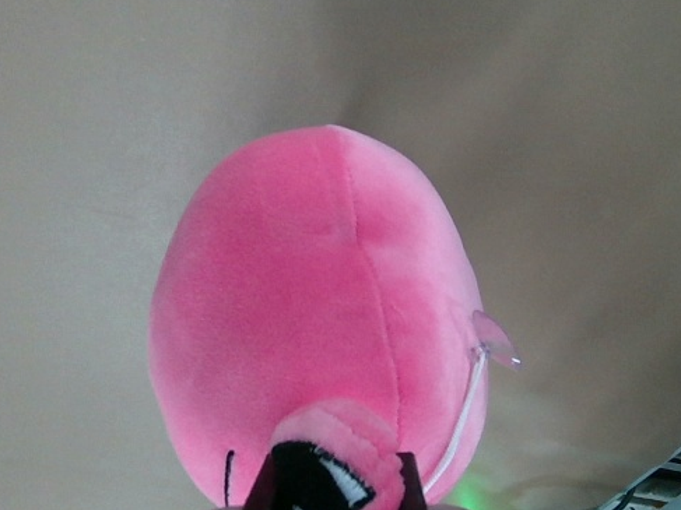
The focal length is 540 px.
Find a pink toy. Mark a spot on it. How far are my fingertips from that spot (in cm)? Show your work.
Where the fingertips would meet: pixel (341, 480), depth ≈ 16.4 cm
Pink toy: pixel (319, 326), depth ≈ 15.5 cm
Ahead = object depth - fingertip depth = 15.5 - 16.4 = -0.9 cm
Right of the fingertips ≈ -0.6 cm
Down from the fingertips ≈ -4.7 cm
Total distance = sqrt(ahead^2 + right^2 + down^2) = sqrt((-0.9)^2 + (-0.6)^2 + (-4.7)^2) = 4.8 cm
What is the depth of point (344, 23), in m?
0.40
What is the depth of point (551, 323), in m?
0.63
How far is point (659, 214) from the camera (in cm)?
54.3
